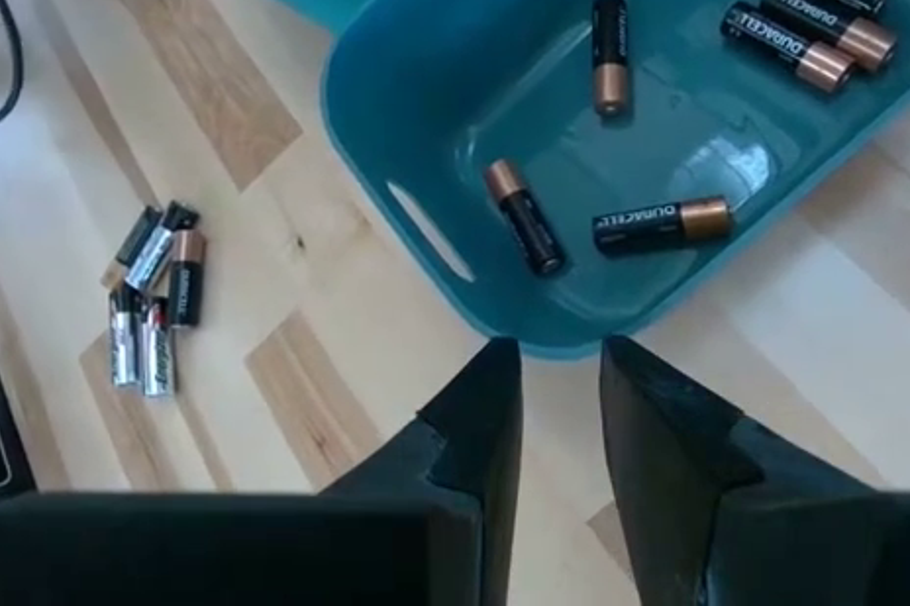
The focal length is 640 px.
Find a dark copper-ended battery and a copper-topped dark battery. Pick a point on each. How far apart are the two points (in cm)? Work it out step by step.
Dark copper-ended battery: at (810, 57), depth ≈ 22.5 cm
Copper-topped dark battery: at (510, 193), depth ≈ 25.6 cm
Offset across the image ≈ 11.5 cm
Depth offset = 25.6 - 22.5 = 3.1 cm
Distance = sqrt(offset across the image^2 + depth offset^2) = sqrt(11.5^2 + 3.1^2) = 11.9 cm
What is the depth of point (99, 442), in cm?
32.5
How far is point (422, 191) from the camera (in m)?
0.241
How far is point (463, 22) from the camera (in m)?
0.245
